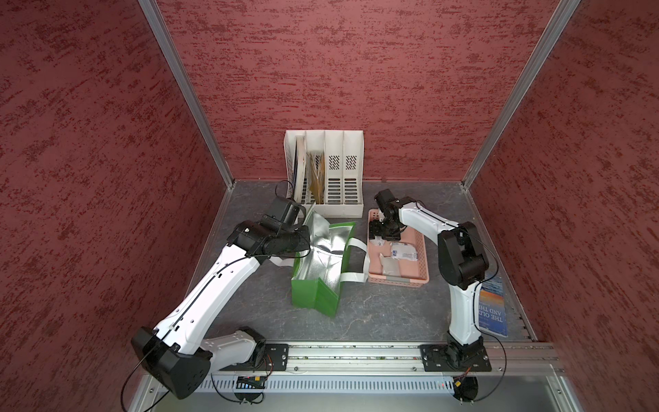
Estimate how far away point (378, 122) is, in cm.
101.6
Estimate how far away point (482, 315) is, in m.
0.829
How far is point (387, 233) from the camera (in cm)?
86.8
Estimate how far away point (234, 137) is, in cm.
108.1
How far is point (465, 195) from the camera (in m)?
1.224
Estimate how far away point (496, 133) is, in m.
1.030
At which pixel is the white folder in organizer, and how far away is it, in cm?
(300, 173), 100.0 cm
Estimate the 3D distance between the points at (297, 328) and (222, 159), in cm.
79.6
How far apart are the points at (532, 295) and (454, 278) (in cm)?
53.0
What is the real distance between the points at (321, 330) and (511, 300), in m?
0.693
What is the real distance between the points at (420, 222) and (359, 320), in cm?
41.0
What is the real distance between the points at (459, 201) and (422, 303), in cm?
56.2
